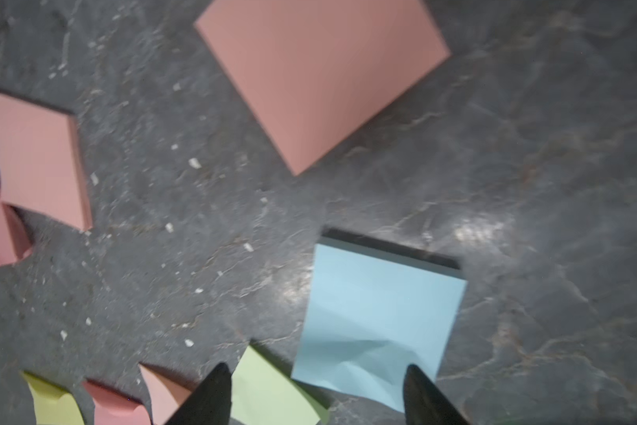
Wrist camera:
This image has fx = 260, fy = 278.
left shift needed to align gripper with the thin green page seen at (273, 405)? Return a boolean.
True

What lateral offset separates the blue sheet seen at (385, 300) from the gripper's fingertips, in cm? Reply in plain English.
3.5 cm to the right, more or less.

If I want the jaws centered on the thin green page seen at (273, 405) vertically in the wrist view, how far up or down do I go, in cm? Reply in plain English.
Estimate: 13.2 cm down.

